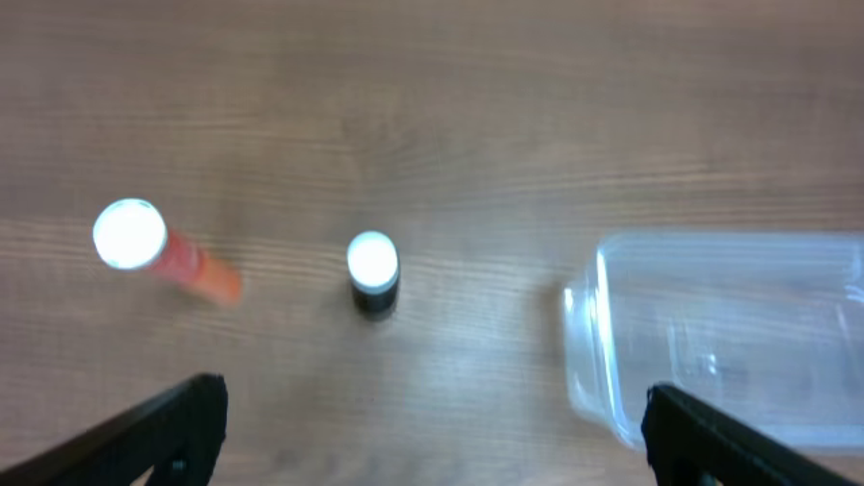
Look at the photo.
in this photo, which way does the white cap @ (130, 230) have to slide to end up at the container @ (721, 312): right or left?
A) left
B) right
Answer:
B) right
Toward the container @ (721, 312): does the white cap @ (130, 230) go closer to the camera or farther from the camera?
A) closer
B) farther
Answer:
B) farther
With the container @ (721, 312) as the fixed target, is the white cap @ (130, 230) moved down or up in the image?
A) down
B) up
Answer:
A) down
